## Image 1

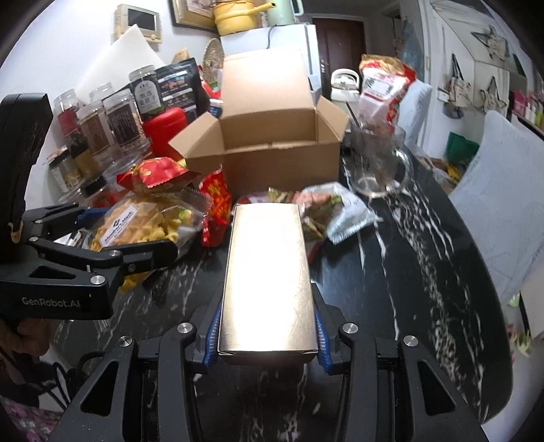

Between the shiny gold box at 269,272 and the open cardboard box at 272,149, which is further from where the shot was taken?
open cardboard box
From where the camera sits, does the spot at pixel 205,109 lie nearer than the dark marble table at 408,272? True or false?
false
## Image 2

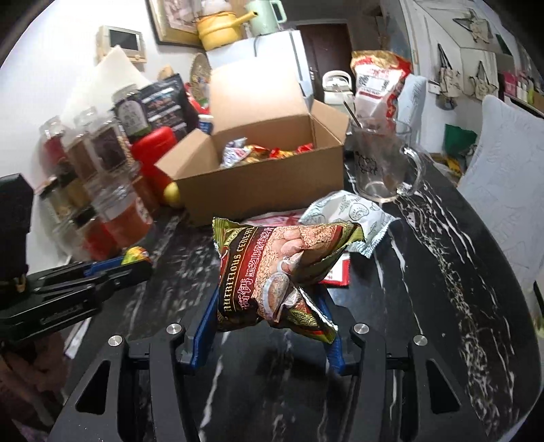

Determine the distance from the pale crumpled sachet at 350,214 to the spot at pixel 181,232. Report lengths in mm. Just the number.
258
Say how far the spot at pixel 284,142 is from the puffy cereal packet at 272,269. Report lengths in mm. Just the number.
432
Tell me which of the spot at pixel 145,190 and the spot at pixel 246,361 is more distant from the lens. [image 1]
spot at pixel 145,190
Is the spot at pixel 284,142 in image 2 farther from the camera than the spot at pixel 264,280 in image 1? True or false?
true
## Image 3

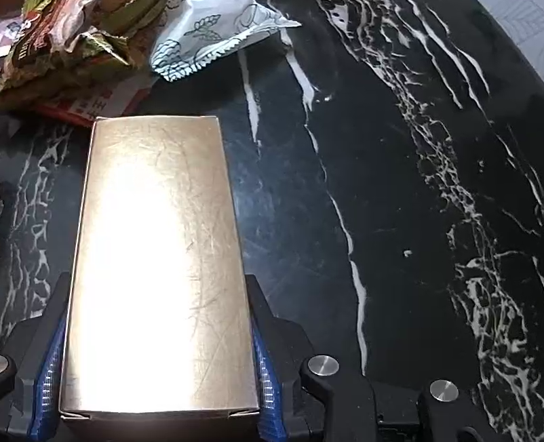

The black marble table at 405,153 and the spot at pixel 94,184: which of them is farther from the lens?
black marble table at 405,153
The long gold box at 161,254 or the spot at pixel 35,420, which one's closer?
spot at pixel 35,420
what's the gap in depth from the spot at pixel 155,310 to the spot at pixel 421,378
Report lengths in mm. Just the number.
46
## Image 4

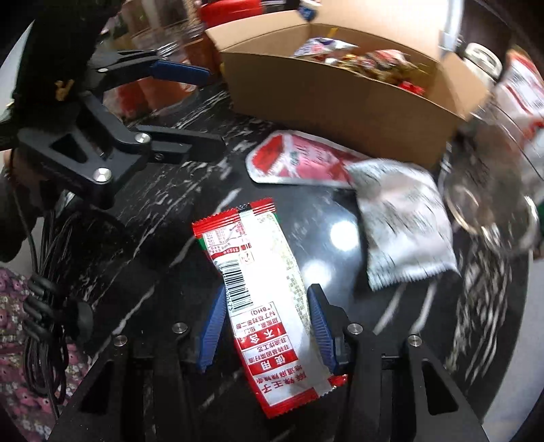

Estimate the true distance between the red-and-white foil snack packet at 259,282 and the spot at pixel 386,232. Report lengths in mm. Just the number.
90
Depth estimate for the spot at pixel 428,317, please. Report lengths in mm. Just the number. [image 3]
150
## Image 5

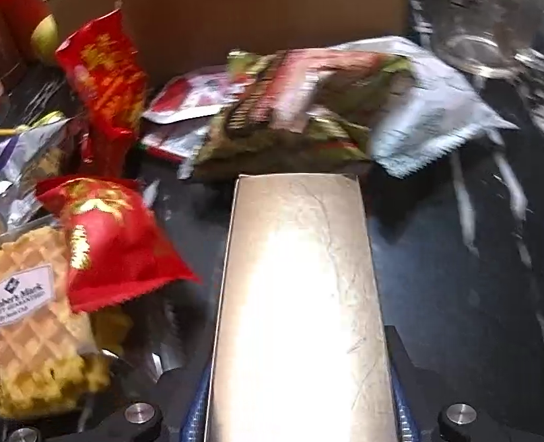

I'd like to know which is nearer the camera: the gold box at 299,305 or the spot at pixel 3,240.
gold box at 299,305
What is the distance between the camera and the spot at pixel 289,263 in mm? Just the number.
112
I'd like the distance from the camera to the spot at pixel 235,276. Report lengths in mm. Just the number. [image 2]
94
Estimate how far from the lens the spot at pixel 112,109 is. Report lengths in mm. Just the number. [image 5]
191
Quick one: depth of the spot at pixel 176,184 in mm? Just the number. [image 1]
142
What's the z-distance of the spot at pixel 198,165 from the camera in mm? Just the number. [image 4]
185
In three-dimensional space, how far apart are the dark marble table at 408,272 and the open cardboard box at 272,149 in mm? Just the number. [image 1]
232
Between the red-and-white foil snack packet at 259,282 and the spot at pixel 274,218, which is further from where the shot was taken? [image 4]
spot at pixel 274,218
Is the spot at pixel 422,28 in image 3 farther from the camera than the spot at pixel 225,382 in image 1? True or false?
true
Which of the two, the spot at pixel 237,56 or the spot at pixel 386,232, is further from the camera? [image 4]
spot at pixel 237,56
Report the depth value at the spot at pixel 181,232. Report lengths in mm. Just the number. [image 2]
323
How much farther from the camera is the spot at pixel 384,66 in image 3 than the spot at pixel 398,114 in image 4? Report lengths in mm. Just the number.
96
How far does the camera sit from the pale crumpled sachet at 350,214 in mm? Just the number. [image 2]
212
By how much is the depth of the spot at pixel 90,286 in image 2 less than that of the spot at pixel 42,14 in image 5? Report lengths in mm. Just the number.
215
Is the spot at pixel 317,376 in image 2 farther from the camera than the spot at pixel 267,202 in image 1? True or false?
false
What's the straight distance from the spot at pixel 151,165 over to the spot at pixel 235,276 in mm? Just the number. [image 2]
364
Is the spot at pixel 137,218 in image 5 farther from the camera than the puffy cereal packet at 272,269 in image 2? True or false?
true
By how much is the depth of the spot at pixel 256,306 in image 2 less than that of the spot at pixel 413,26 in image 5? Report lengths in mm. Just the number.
204
